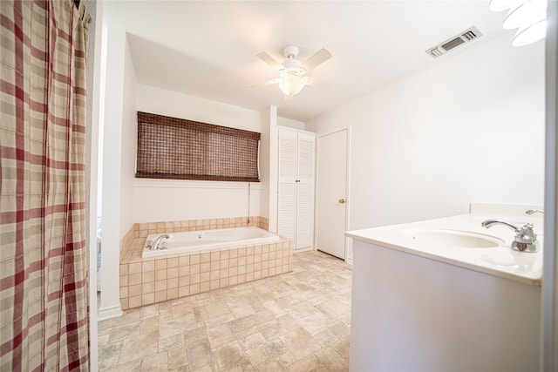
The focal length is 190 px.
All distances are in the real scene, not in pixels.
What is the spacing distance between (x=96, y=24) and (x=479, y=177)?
292 centimetres

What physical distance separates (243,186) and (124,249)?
1.80m

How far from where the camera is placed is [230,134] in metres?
3.04

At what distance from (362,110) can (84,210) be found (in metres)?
3.04

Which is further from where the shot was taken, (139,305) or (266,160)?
(266,160)

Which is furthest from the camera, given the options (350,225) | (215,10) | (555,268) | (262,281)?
(350,225)

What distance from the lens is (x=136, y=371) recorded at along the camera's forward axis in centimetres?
114

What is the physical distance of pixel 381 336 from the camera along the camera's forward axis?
840 mm

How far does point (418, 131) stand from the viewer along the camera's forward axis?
6.90 ft

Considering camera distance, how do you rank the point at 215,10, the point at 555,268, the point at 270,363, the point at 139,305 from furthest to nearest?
1. the point at 139,305
2. the point at 215,10
3. the point at 270,363
4. the point at 555,268

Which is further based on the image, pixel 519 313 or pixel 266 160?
pixel 266 160

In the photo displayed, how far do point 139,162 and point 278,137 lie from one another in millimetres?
2023

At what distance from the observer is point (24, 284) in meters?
0.60

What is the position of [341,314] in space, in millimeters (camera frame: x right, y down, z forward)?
(561, 1161, 1694)

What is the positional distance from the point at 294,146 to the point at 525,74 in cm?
250

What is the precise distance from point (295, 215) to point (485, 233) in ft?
8.24

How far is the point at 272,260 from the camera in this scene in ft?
8.08

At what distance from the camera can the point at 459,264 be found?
2.01ft

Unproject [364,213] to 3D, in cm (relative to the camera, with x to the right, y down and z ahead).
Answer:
(121, 39, 266)

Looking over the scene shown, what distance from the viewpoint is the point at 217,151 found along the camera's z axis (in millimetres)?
2949

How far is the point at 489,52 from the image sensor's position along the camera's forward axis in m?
1.63

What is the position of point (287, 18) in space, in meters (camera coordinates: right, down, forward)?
(0.07, -1.31, 1.48)

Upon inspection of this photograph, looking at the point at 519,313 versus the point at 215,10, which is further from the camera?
the point at 215,10
